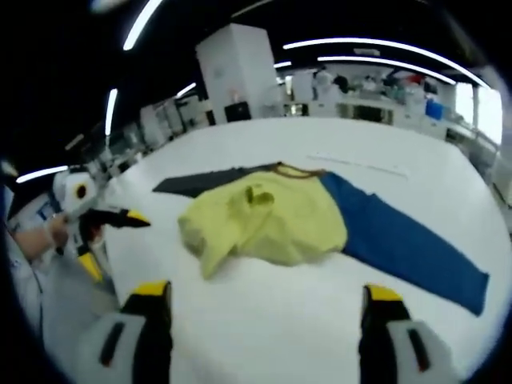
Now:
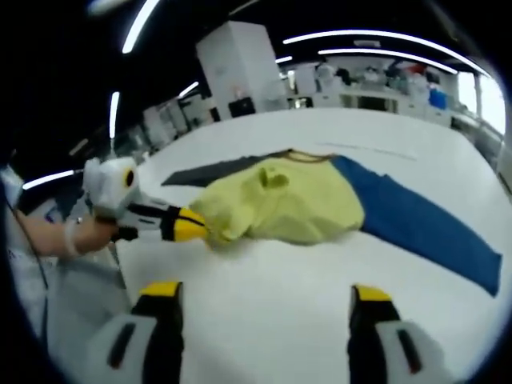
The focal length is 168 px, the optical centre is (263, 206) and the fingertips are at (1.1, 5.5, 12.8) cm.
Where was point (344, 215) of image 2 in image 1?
[325, 238]
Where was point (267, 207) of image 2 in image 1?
[253, 225]
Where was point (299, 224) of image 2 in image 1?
[282, 245]
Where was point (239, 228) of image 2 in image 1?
[225, 245]
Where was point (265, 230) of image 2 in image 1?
[249, 249]
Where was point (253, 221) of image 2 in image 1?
[238, 239]
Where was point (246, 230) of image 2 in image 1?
[231, 248]
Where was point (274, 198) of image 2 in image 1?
[260, 215]
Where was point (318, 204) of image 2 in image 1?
[302, 224]
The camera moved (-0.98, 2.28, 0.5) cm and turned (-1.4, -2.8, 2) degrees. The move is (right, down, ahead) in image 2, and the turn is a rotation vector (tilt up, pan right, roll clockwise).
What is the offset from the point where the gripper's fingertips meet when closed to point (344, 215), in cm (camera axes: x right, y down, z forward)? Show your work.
Same point in image 1: (325, 238)
Lens distortion: too large to triangulate
Depth ≈ 21.2 cm
Right of the camera ≈ 11.1 cm
Down from the camera ≈ 1.2 cm
From the fingertips = (right, down, depth) - fingertips = (11.1, 1.2, 21.2) - (1.1, 5.5, 12.8) = (10.0, -4.3, 8.4) cm
Between the fingers? no
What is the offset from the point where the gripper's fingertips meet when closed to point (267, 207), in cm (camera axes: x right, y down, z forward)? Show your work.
Same point in image 1: (253, 225)
Lens distortion: small
Without the rotation = (253, 225) rotated by (1.4, 2.8, -2) degrees = (262, 221)
Parallax in y = 221 - 207 = 14 px
Pixels from centre = 221 - 206 = 15 px
Depth = (focal length · move down - pixels from centre · move ahead) / parallax = (168 · 2.28 - 15 · 0.5) / 14 = (383.04 - 7.5) / 14 = 375.54 / 14 = 26.8 cm
Right of the camera = (x - centre x) · depth / focal length = (267 - 263) · 26.8 / 168 = 0.6 cm
Down from the camera = (y - centre y) · depth / focal length = (207 - 206) · 26.8 / 168 = 0.2 cm
From the fingertips = (right, down, depth) - fingertips = (0.6, 0.2, 26.8) - (1.1, 5.5, 12.8) = (-0.5, -5.3, 14.0) cm
Between the fingers? no
